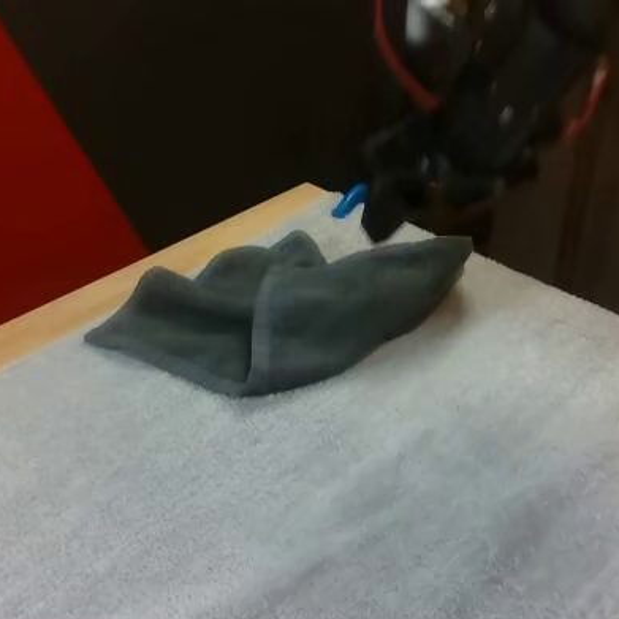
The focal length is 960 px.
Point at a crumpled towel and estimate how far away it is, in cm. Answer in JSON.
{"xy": [284, 309], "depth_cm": 57.5}
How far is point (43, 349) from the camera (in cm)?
61.5
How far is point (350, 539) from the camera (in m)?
0.509
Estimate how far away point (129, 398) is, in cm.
58.4
